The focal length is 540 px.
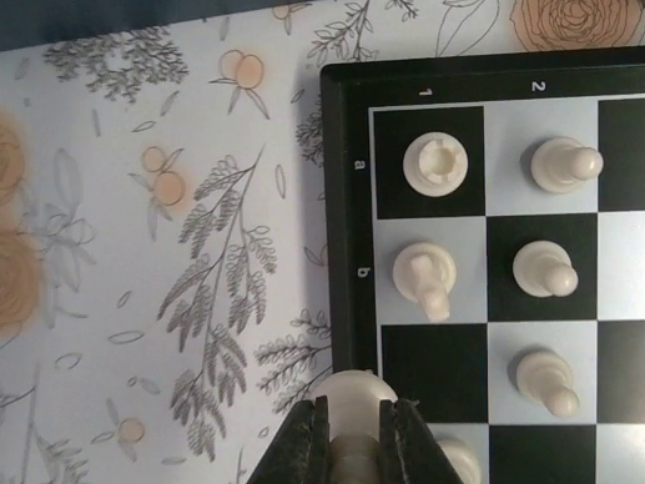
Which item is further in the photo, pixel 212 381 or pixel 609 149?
pixel 212 381

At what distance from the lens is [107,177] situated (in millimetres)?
188

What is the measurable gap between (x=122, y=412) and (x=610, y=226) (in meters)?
0.174

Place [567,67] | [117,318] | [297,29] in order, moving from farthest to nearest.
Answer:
[117,318] → [297,29] → [567,67]

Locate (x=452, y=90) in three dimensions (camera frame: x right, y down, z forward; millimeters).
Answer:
(37, -43, 153)

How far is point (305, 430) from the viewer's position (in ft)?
0.258

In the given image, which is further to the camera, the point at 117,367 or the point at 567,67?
the point at 117,367

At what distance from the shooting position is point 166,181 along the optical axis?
185mm

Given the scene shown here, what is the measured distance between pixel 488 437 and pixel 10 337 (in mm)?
170

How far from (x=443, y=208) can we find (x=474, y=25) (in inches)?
2.35

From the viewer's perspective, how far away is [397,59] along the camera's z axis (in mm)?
170

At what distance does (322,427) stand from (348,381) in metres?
0.029

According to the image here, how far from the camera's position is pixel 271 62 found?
0.575 feet

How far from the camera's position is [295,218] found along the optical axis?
180mm

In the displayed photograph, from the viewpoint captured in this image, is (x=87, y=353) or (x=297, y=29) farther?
(x=87, y=353)

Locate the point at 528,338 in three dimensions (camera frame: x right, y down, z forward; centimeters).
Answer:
(6.1, 2.9, 15.8)

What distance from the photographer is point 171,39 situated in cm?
17.9

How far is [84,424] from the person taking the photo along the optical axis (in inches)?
7.90

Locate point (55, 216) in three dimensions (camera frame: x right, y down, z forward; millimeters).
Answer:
(-94, -9, 192)

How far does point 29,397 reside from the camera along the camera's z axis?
0.664ft

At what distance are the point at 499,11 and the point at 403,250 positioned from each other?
0.264ft

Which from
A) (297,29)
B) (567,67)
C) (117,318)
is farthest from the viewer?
(117,318)

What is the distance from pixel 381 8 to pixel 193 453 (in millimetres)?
165
